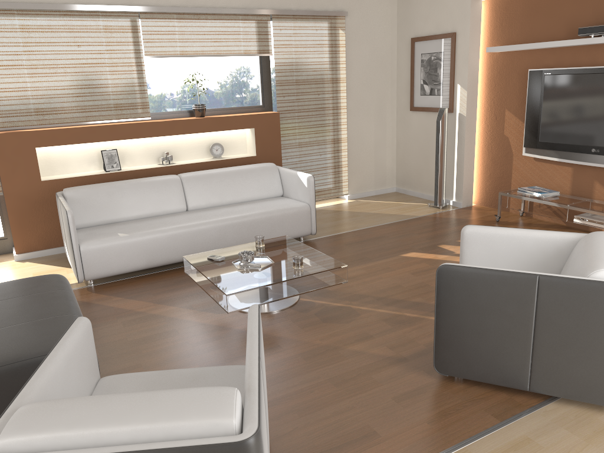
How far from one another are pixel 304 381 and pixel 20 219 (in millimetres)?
3544

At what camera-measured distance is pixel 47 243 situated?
511cm

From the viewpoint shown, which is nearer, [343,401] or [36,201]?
[343,401]

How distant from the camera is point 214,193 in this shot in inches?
205

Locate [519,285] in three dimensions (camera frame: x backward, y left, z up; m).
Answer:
(-2.43, -1.01, -0.28)

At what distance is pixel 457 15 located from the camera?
19.1 feet

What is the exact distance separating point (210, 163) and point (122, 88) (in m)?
1.17

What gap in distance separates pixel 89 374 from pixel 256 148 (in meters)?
4.17

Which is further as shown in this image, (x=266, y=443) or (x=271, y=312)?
(x=271, y=312)

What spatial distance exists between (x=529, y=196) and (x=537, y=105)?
955mm

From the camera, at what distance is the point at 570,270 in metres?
2.68

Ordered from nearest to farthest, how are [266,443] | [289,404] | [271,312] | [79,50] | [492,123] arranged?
[266,443] < [289,404] < [271,312] < [79,50] < [492,123]

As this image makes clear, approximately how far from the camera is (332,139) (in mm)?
6563

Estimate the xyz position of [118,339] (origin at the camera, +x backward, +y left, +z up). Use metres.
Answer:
(-3.36, 1.18, -0.73)

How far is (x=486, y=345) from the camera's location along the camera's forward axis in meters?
2.57

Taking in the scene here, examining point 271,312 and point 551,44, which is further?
point 551,44

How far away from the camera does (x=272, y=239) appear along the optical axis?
4.29 m

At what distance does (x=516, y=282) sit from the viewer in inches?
95.7

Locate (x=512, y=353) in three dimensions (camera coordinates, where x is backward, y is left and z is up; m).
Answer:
(-2.52, -1.02, -0.61)

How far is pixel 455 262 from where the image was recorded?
14.6ft

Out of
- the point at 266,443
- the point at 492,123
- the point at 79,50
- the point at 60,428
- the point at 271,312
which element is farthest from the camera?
the point at 492,123

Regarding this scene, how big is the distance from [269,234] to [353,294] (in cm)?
133

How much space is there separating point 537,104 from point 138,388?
4.81 m
